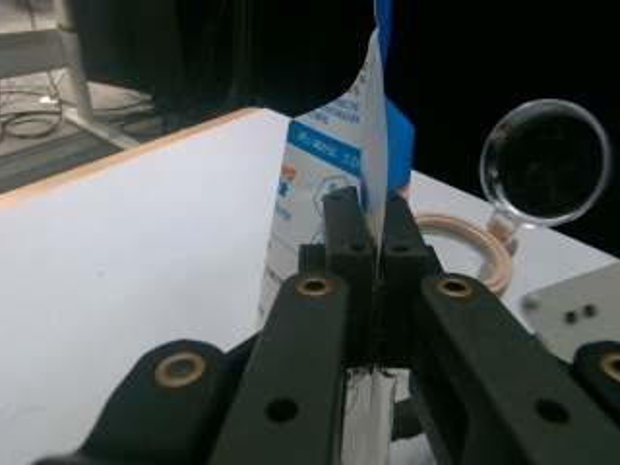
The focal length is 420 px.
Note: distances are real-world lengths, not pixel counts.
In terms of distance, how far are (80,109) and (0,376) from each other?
6.027ft

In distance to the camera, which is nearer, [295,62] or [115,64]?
[295,62]

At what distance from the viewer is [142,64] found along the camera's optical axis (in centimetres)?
182.2

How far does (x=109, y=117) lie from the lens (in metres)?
1.94

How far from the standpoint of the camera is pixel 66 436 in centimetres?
23.5

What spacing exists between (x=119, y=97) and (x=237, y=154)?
75.14 inches

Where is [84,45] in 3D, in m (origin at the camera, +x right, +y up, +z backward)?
(-0.958, 0.797, -1.820)

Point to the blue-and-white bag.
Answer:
[330,183]

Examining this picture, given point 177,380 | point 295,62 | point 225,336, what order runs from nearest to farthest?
1. point 177,380
2. point 225,336
3. point 295,62

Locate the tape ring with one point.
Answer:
[475,248]

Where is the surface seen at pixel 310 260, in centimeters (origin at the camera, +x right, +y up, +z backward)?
(0.0, -0.6, -9.6)

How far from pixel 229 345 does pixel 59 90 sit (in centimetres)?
216.4

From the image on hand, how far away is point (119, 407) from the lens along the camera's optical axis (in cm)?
5.4

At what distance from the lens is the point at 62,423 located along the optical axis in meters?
0.24

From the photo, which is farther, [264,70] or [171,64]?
[171,64]

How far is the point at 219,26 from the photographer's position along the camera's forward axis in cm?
156.6

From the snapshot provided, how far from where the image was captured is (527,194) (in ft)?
0.90

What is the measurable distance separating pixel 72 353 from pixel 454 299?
0.28 m

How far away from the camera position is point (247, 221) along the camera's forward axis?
40.8 cm
